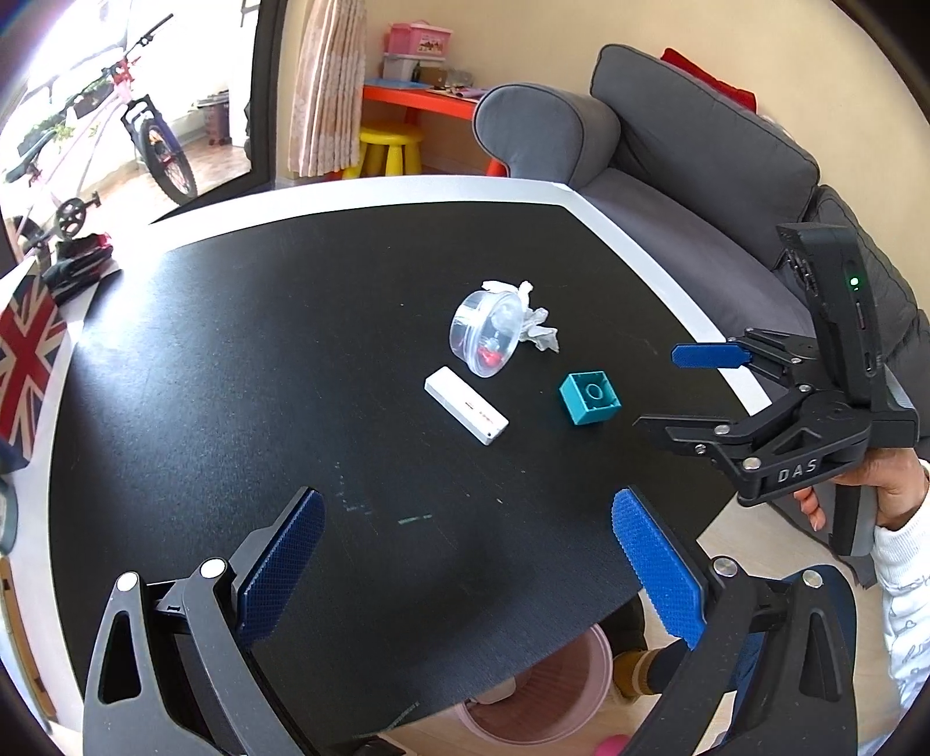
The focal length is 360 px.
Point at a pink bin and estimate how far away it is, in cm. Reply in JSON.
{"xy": [560, 691], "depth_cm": 38.9}
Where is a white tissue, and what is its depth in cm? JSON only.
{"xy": [534, 332], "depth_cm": 26.8}
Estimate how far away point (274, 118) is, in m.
0.896
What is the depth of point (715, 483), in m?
0.243
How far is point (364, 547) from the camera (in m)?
0.170
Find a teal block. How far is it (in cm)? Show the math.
Location: (589, 397)
Opposite edges: (578, 373), (601, 421)
Apparent size = √((601 - 578)² + (421 - 373)²) = 53 px
True size ≈ 3.7 cm
Depth = focal length × true size / apparent size = 360 × 3.7 / 53 = 25.1 cm
